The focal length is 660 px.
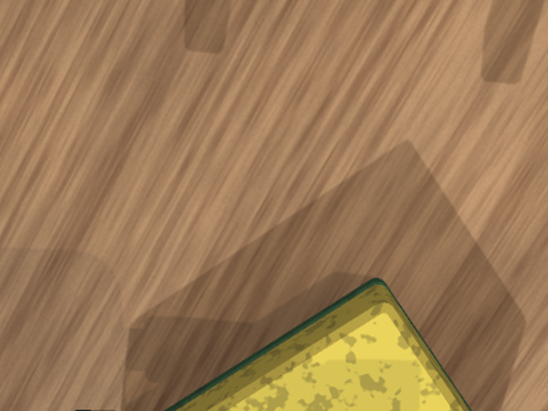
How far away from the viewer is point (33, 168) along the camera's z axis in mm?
191

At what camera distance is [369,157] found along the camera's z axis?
183 mm

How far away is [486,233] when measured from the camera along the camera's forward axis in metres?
0.184

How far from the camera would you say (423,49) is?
0.582 ft

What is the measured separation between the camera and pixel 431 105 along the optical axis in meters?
0.179

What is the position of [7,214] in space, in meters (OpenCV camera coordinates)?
(-0.077, 0.003, 0.194)

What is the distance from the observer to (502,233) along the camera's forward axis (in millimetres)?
183

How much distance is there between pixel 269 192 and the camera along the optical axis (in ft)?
0.612

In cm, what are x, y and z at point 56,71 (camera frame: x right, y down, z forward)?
(-6.1, -3.8, 18.6)

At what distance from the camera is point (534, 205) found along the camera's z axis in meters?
0.181

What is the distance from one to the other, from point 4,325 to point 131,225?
0.050m

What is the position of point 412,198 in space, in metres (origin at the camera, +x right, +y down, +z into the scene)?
(0.039, -0.002, 0.184)

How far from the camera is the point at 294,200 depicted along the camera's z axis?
186mm
